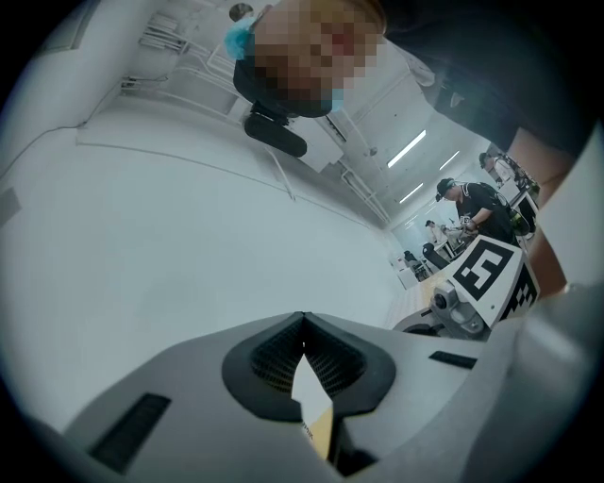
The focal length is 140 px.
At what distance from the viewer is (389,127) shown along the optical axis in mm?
2358

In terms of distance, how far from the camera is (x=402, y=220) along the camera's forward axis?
5.67 m

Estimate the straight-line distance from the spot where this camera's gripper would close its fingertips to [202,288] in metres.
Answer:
0.47

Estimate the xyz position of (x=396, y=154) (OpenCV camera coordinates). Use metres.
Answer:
(2.007, -1.887, 2.405)

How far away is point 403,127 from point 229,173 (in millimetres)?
4016

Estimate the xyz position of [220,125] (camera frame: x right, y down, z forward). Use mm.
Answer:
(-953, -1368, 1244)

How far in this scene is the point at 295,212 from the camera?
1211mm

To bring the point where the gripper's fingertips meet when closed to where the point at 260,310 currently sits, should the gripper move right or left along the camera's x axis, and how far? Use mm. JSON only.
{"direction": "left", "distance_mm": 167}

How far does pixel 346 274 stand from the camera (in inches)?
45.18

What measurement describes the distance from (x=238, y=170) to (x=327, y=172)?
8.327 ft

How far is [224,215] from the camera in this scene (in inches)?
26.18

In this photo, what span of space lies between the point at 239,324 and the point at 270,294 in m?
0.18

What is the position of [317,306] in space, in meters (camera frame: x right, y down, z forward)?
(0.082, 0.338, 0.719)

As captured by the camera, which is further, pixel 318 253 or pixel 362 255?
pixel 362 255

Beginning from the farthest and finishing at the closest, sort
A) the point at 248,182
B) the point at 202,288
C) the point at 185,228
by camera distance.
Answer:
the point at 248,182 > the point at 185,228 > the point at 202,288

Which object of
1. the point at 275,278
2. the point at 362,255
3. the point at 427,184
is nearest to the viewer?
the point at 275,278

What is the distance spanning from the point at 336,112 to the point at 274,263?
2.33 m

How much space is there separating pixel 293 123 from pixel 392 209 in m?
5.95

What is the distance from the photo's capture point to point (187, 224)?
0.50 metres

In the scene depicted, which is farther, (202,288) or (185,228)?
(185,228)

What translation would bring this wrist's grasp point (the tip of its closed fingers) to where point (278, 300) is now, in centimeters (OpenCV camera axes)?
(-11.0, 19.8, 48.2)

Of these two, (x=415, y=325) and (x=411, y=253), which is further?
(x=411, y=253)

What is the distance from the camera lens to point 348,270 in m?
1.22

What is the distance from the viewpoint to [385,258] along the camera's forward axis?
8.831 feet

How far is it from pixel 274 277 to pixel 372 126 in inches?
134.73

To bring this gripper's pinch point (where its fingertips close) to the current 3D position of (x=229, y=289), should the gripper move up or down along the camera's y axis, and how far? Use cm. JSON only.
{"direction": "down", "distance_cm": 11.8}

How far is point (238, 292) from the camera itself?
0.49 m
